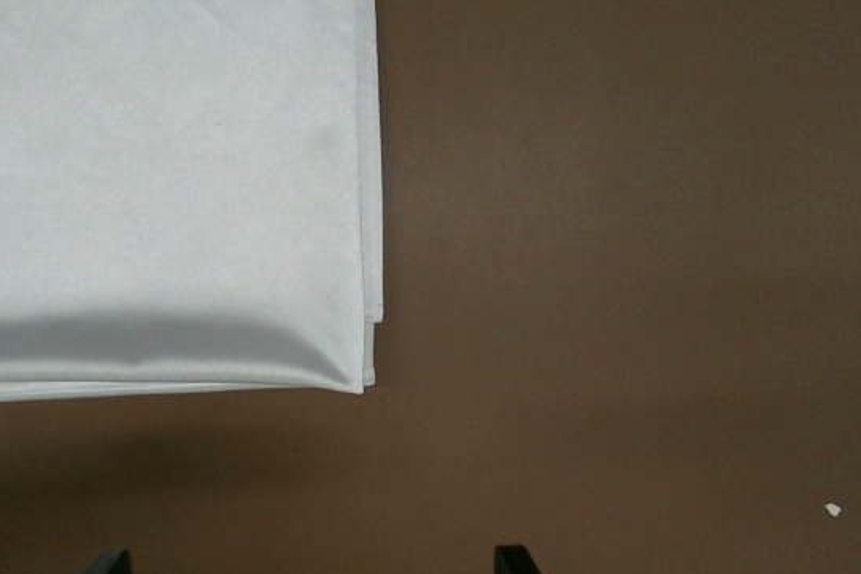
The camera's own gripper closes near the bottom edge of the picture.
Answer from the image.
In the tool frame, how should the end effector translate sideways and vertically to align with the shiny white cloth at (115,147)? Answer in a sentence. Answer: In the end effector's frame, pointing the fingers straight at the shiny white cloth at (115,147) calls for a shift of 12 cm to the left and 14 cm up.
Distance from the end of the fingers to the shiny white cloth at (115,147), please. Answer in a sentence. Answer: The distance from the fingertips to the shiny white cloth at (115,147) is 28 cm.
